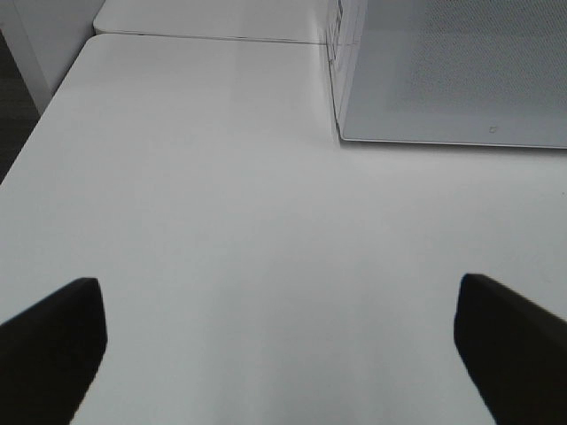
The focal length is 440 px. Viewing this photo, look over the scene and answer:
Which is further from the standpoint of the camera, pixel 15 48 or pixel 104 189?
pixel 15 48

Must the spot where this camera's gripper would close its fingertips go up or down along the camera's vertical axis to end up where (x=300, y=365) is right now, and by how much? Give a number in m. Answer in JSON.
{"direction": "down", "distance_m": 0.101}

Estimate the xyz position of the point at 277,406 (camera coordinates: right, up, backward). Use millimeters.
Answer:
(-3, -154, -317)

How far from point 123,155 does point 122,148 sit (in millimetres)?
13

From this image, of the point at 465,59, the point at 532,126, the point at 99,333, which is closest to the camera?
the point at 99,333

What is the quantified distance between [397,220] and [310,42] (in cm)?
36.0

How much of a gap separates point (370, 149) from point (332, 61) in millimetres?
150

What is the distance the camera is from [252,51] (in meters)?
0.658

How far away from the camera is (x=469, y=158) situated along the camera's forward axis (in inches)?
20.15

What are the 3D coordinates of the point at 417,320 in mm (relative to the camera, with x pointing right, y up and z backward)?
(115, -107, -372)

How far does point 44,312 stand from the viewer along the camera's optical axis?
96 mm

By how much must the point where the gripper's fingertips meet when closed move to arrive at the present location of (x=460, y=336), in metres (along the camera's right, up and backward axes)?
(0.049, -0.008, -0.001)

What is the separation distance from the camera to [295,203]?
0.457 meters

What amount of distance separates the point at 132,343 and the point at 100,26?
0.542m

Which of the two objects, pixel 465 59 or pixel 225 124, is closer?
pixel 465 59

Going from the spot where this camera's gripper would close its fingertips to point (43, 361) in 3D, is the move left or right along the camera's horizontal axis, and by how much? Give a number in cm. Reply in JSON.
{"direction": "left", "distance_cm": 4.9}

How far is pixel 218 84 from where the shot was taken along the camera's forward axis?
59.7 cm

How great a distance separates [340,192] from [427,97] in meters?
0.135

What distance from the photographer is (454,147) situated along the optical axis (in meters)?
0.524

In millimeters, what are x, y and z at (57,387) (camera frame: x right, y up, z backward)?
(-49, -42, -96)

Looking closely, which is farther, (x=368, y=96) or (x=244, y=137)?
(x=244, y=137)

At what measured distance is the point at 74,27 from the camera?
63.6cm

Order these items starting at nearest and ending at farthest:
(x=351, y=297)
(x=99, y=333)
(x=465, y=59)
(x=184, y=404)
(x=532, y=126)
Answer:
(x=99, y=333)
(x=184, y=404)
(x=351, y=297)
(x=465, y=59)
(x=532, y=126)

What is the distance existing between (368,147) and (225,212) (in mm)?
192

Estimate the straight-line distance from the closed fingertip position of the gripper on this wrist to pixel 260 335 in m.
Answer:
0.249

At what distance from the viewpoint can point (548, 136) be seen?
0.505 m

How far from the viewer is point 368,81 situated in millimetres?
449
